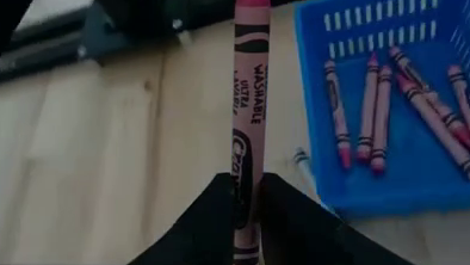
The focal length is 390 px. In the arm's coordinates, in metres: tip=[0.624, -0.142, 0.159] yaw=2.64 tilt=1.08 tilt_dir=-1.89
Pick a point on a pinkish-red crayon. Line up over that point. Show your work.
Pinkish-red crayon: at (247, 65)
Spot straight below the gripper: (249, 194)
Offset right in the image ≈ 0.009 m
Offset up in the image ≈ 0.014 m
Image right, in the arm's axes = (cos(yaw), sin(yaw)) = (cos(2.64), sin(2.64)) = (-0.877, 0.481)
Image up, in the arm's axes = (-sin(yaw), cos(yaw)) = (-0.481, -0.877)
Move = offset right × image right + offset up × image up = 0.009 × (-0.877, 0.481) + 0.014 × (-0.481, -0.877) = (-0.015, -0.008) m
Target = tip + move = (0.624, -0.142) + (-0.015, -0.008) = (0.609, -0.150) m
Length of the move = √((-0.015)² + (-0.008)²) = 0.017 m
Lined up already (within 0.02 m)? 0.017 < 0.02, so yes
